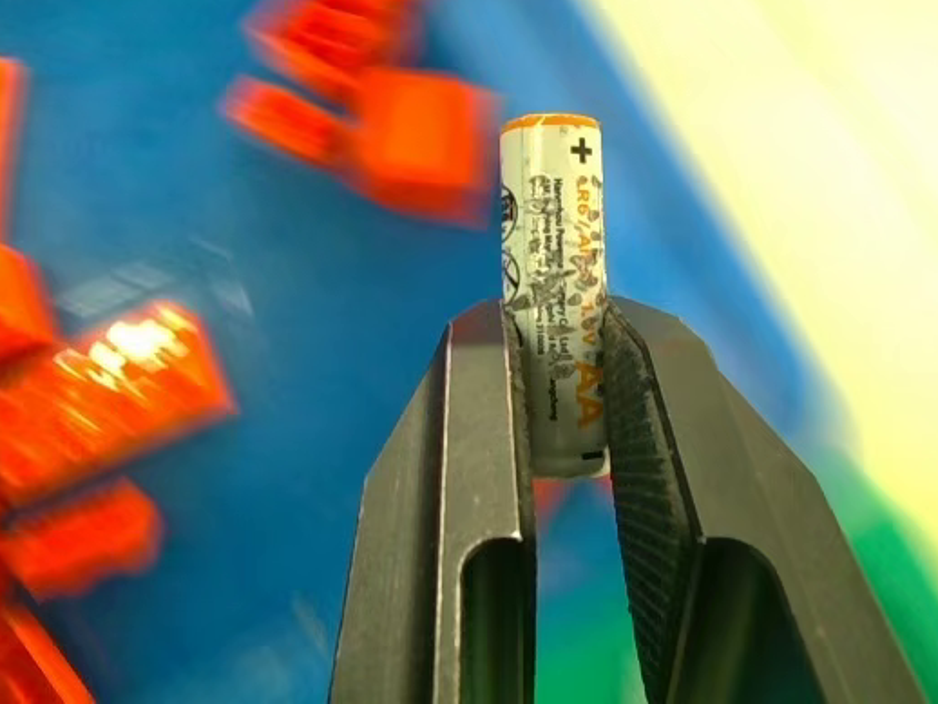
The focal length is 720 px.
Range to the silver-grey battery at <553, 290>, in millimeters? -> Estimated at 92mm.
